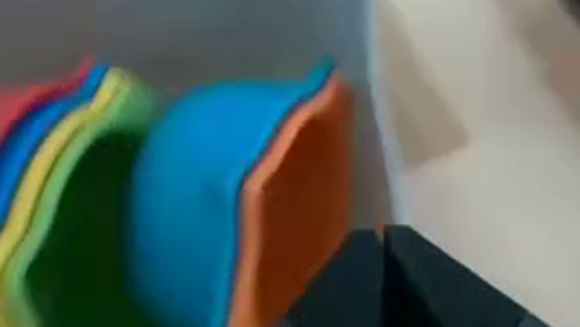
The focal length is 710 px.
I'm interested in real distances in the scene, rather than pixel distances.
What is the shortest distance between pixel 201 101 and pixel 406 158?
0.259 ft

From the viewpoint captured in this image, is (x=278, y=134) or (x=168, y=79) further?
(x=168, y=79)

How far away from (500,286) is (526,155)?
1.63 inches

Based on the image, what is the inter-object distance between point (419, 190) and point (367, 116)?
0.051 metres

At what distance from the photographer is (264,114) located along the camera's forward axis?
147mm

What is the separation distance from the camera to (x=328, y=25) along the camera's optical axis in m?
0.182

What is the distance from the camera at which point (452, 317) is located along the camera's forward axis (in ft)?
0.243

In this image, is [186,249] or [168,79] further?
[168,79]

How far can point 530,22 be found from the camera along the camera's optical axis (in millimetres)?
229

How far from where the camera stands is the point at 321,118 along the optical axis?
0.152 metres

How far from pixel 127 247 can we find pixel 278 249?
0.034 m

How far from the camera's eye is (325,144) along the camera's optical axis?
0.156 metres

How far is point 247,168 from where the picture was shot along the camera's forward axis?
13.8cm

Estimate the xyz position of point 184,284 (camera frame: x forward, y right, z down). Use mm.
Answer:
(144, -21, 24)

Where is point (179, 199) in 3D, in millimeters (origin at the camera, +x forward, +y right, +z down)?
(143, -22, 7)

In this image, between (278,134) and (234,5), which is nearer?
(278,134)

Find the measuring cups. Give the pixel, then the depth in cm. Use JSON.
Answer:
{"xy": [44, 249], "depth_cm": 13.3}

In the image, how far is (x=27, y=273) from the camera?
127 mm
